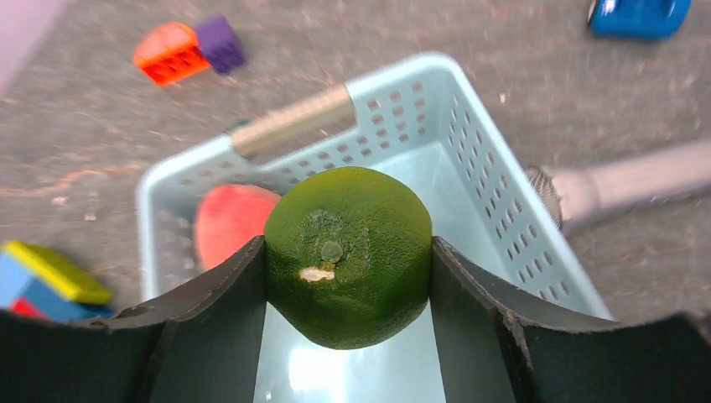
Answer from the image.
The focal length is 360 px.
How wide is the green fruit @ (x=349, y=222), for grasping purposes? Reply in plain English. For the green fruit @ (x=349, y=222), the width is 2.3 inches.
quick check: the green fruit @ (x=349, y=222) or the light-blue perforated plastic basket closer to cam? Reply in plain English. Of the green fruit @ (x=349, y=222) and the light-blue perforated plastic basket, the shallower in depth is the green fruit.
